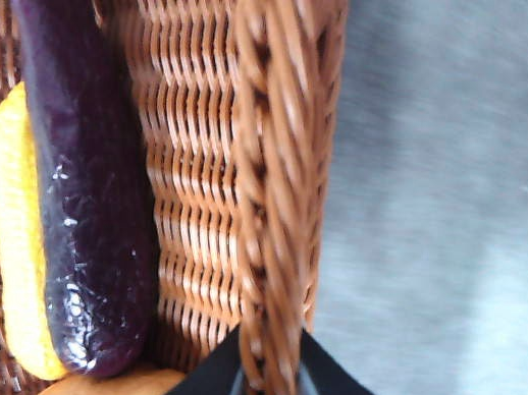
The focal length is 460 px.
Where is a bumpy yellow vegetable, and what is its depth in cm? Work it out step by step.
Position in the image: (17, 224)
Endpoints: (0, 104), (39, 377)
Size in pixels = sqrt((39 - 0)^2 + (377 - 104)^2) = 276 px
Actual size: about 10.2 cm
Depth = focal length * actual size / size in pixels = 460 * 10.2 / 276 = 17.0 cm
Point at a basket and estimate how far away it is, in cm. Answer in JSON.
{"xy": [192, 75], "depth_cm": 14.9}
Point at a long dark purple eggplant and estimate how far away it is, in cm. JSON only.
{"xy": [95, 188], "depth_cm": 14.8}
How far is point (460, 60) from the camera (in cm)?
13.7
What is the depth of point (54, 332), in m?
0.154
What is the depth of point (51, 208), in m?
0.148
